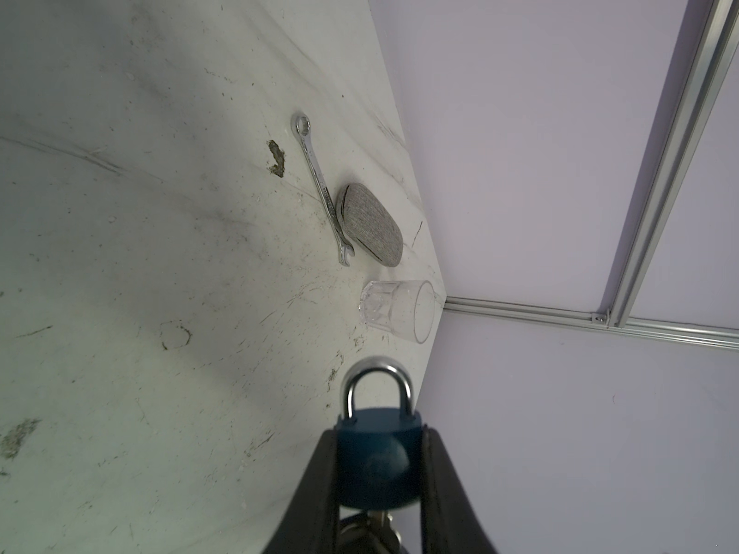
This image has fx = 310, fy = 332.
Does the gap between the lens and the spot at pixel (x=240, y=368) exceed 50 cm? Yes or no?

No

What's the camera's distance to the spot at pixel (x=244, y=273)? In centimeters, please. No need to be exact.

28 cm

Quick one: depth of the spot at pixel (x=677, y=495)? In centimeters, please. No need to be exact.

51 cm

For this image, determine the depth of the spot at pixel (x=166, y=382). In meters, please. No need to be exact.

0.23 m

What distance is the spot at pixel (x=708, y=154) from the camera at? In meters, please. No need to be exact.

0.40 m

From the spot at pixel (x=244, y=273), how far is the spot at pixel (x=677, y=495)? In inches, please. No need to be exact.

30 in

